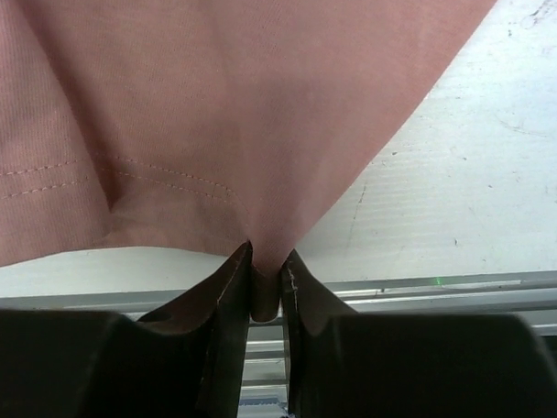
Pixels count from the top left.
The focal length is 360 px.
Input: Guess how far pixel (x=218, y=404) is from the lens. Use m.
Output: Roughly 0.072 metres.
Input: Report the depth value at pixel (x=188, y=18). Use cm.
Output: Roughly 10.2 centimetres.
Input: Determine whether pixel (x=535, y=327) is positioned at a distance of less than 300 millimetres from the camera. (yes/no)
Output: Yes.
